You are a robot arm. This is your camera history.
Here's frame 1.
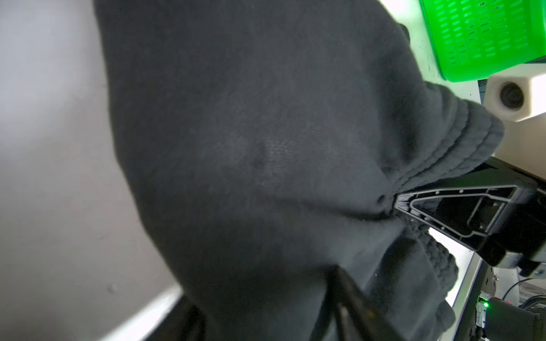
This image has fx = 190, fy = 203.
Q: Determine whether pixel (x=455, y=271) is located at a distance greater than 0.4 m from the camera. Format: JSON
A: {"estimate": false}
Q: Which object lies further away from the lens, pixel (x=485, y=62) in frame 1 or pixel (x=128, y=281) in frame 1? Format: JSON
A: {"estimate": "pixel (x=485, y=62) in frame 1"}
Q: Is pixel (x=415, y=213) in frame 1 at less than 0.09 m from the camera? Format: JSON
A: {"estimate": false}
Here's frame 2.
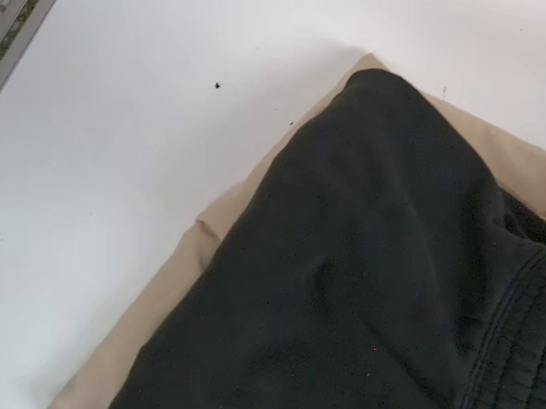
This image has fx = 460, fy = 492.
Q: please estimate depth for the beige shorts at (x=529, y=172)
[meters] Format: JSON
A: {"estimate_m": 0.354}
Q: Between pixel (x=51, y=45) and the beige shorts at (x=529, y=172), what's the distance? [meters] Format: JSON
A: {"estimate_m": 0.369}
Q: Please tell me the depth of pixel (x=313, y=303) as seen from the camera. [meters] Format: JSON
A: {"estimate_m": 0.239}
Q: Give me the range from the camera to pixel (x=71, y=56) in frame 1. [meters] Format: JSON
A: {"estimate_m": 0.080}
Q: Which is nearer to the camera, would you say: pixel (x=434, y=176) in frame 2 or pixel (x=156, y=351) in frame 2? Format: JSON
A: {"estimate": "pixel (x=156, y=351) in frame 2"}
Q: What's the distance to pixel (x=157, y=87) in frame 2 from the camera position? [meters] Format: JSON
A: {"estimate_m": 0.369}
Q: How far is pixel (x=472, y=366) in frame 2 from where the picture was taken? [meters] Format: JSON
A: {"estimate_m": 0.217}
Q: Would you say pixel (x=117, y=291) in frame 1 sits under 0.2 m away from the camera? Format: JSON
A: {"estimate": true}
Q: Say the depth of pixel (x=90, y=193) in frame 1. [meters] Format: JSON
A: {"estimate_m": 0.085}
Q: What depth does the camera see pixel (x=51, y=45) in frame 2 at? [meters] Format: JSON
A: {"estimate_m": 0.378}
